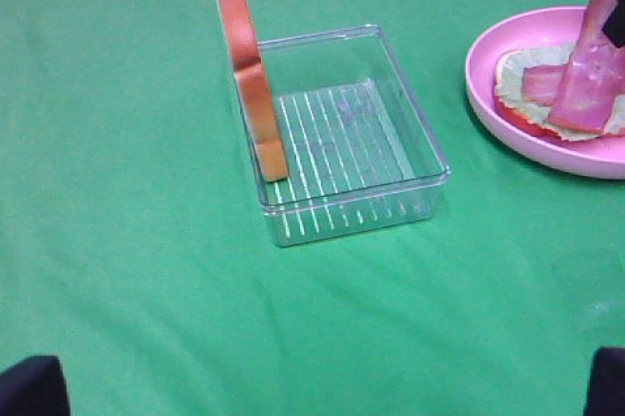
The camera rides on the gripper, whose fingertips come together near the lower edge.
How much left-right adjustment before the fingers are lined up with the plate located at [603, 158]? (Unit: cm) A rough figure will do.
20cm to the right, roughly.
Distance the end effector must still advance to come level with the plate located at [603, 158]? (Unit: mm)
The plate located at [603, 158]: 350mm.
